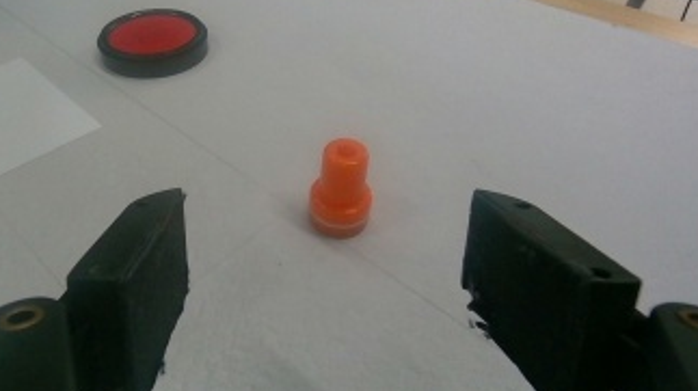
How wide does the hand have to open to take the stamp @ <340, 186>?
(1) 24 millimeters (2) 46 millimeters
(1) 24 millimeters

Next: overall length of the stamp @ <340, 186>.
(1) 42 millimeters (2) 20 millimeters
(1) 42 millimeters

Looking at this photo, what's the depth of the stamp @ <340, 186>?
(1) 263 millimeters (2) 185 millimeters (3) 92 millimeters (4) 131 millimeters
(2) 185 millimeters

